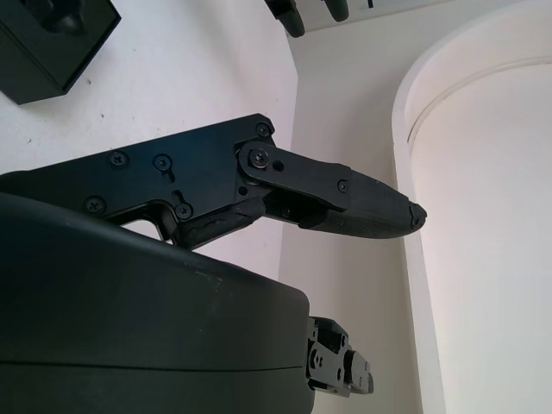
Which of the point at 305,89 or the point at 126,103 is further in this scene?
the point at 305,89

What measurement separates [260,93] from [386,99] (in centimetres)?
54.5

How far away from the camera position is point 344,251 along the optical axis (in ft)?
2.852

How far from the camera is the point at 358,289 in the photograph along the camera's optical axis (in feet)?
2.646

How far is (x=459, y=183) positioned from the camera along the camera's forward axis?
33.14 inches

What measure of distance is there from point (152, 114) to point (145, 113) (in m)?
0.011

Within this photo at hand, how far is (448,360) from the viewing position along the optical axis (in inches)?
26.38

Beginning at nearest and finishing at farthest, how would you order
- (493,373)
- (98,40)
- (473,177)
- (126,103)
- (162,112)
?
(98,40) < (126,103) < (162,112) < (493,373) < (473,177)

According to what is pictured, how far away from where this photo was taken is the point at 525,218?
71.7 centimetres

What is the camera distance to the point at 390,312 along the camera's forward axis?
2.470 feet

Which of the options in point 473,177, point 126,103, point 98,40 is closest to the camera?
point 98,40

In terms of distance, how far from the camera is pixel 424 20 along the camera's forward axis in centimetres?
110.8

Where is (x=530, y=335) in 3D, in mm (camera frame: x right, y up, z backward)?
(460, -237, -624)

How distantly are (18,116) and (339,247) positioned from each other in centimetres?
76.0

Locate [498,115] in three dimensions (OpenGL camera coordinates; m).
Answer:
(0.547, 0.236, -0.854)

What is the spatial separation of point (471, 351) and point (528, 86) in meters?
0.658

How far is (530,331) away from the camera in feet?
2.056

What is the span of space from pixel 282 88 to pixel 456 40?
43.6 cm

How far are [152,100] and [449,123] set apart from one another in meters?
0.853

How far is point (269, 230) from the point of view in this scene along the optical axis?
2.243ft

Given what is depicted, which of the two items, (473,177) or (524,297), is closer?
(524,297)

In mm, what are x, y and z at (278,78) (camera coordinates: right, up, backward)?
(-11, 303, -788)

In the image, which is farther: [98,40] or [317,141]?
[317,141]
